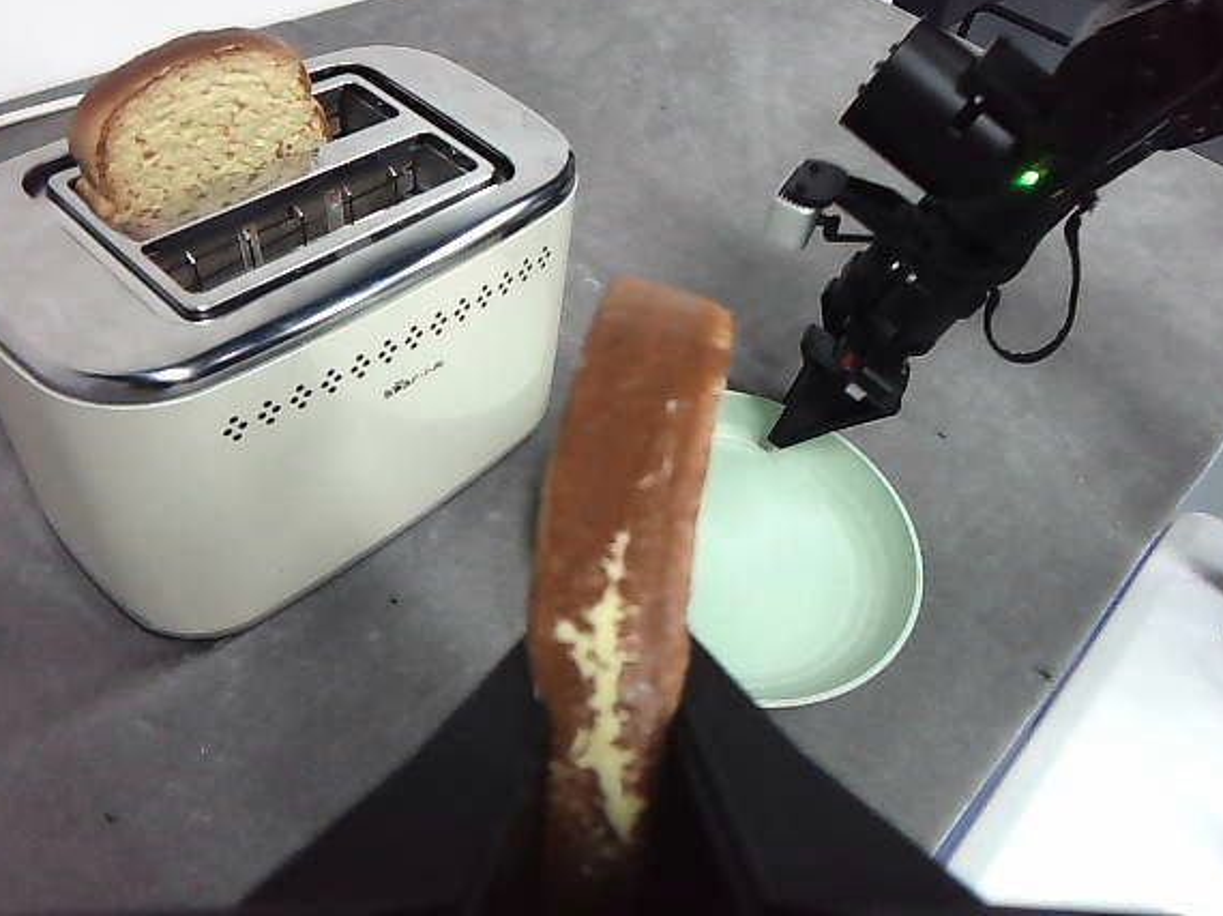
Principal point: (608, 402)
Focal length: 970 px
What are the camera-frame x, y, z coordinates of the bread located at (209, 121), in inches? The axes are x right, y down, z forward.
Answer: (-6.4, -4.5, 15.6)
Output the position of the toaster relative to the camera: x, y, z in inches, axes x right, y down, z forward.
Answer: (-5.1, -0.1, 13.7)
